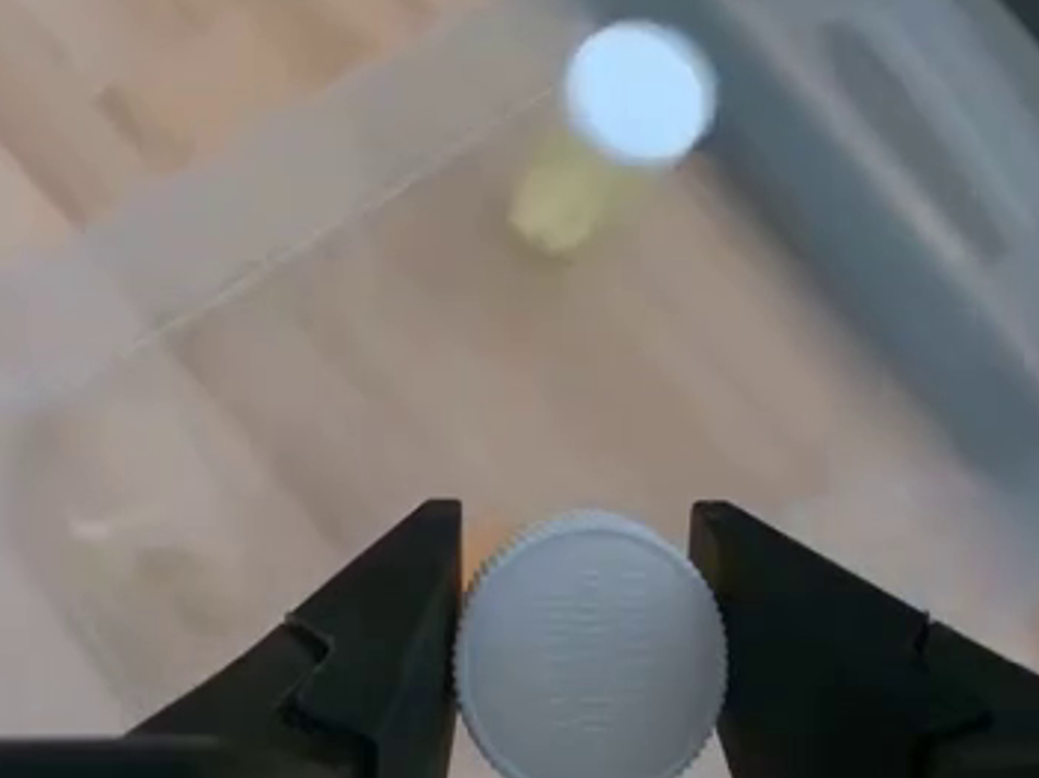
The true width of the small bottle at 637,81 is 2.2 cm.
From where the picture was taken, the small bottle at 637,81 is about 17.0 cm away.
